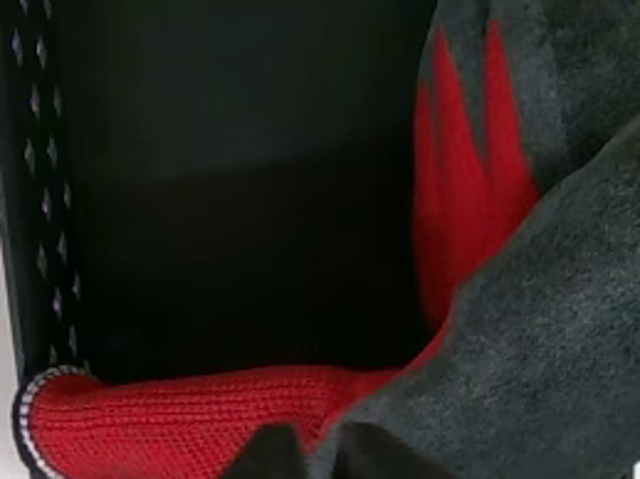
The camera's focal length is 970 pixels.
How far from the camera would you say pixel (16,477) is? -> 266 millimetres
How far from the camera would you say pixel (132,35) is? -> 252 millimetres
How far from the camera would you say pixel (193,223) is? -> 259 millimetres
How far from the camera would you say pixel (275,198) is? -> 260 millimetres
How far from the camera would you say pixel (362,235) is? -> 263 millimetres
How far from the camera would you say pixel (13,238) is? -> 203 millimetres
